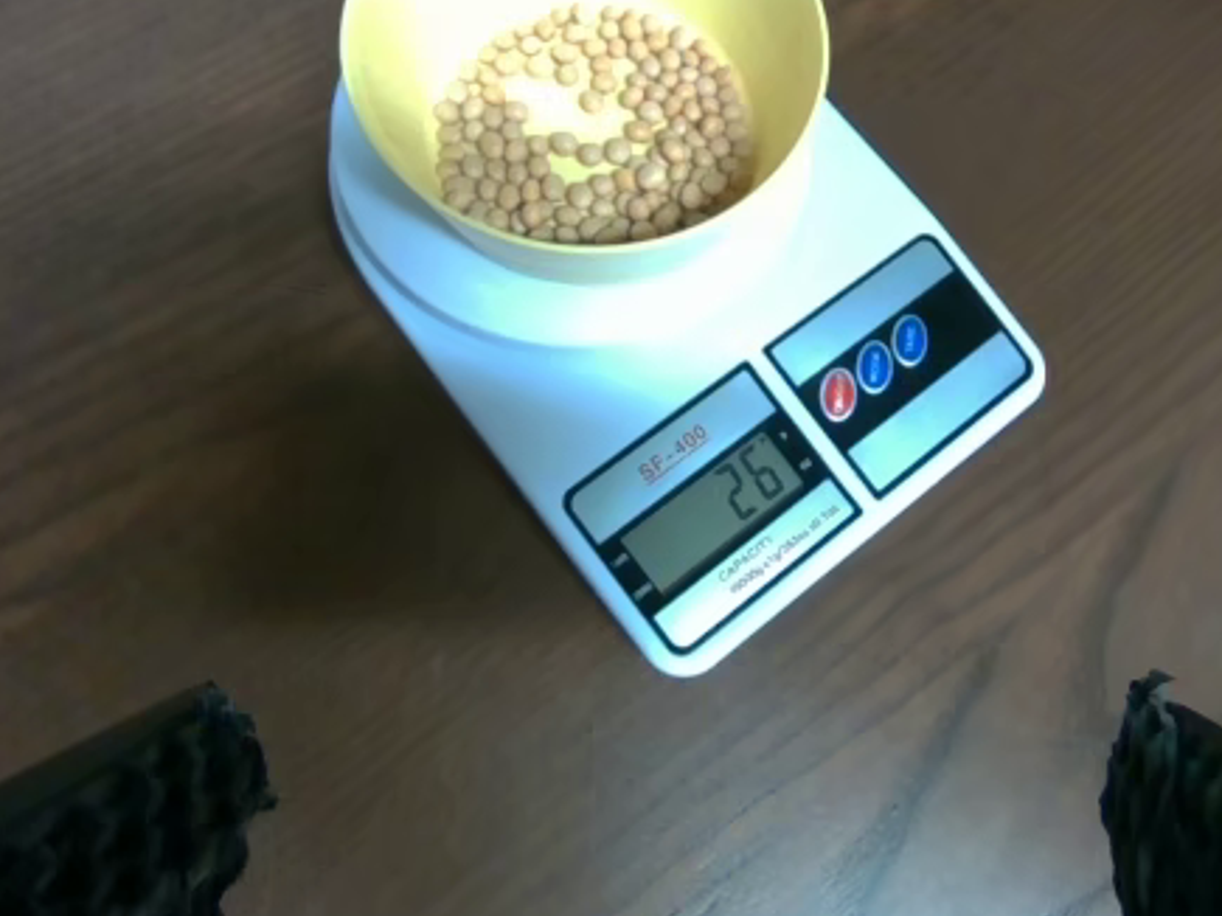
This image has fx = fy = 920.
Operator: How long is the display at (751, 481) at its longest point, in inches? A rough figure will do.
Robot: The true length of the display at (751, 481), not its pixel size, is 2 inches.
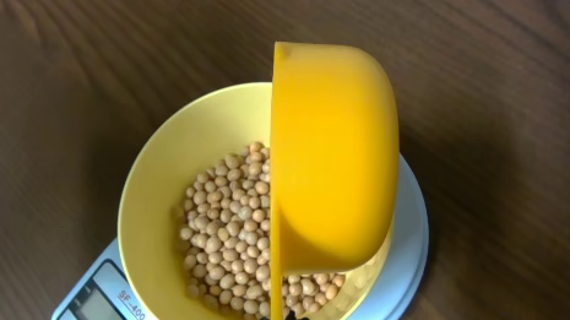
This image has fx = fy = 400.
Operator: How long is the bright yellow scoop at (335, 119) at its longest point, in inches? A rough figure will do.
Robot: The true length of the bright yellow scoop at (335, 119), not its pixel size, is 2 inches.
